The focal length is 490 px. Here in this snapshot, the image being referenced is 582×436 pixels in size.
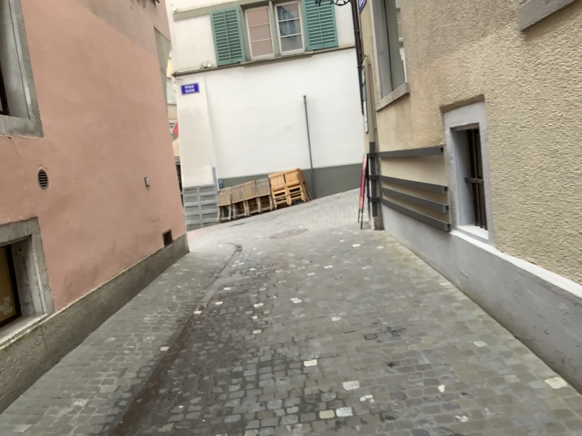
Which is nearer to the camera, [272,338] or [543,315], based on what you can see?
[543,315]

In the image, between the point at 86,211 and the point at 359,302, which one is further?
the point at 86,211

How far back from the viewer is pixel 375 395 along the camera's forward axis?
285 centimetres

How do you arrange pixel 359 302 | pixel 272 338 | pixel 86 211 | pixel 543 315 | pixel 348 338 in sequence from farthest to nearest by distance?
pixel 86 211 > pixel 359 302 > pixel 272 338 > pixel 348 338 > pixel 543 315

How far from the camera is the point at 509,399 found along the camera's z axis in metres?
2.59

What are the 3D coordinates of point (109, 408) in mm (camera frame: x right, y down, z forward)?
(-1147, 1237, 3162)

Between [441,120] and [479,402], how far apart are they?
2.67 meters

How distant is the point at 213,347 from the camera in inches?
157

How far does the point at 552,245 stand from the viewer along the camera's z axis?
105 inches

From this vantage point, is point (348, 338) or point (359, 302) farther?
point (359, 302)

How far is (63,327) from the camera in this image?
13.5ft

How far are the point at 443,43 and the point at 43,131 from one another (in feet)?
11.4

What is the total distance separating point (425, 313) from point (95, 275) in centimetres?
318

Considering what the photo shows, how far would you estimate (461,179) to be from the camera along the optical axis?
14.1 ft

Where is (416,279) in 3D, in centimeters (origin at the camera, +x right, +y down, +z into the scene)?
(132, 62, 495)

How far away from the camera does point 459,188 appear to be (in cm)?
433

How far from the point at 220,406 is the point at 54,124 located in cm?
305

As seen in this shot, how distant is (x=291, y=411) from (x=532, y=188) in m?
1.92

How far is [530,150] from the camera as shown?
2859 mm

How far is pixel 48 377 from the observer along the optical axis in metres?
3.66

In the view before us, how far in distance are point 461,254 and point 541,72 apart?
6.07 ft

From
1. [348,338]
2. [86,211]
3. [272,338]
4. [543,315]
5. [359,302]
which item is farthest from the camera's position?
[86,211]

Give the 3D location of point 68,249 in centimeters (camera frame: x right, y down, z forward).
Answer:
(-198, 29, 444)
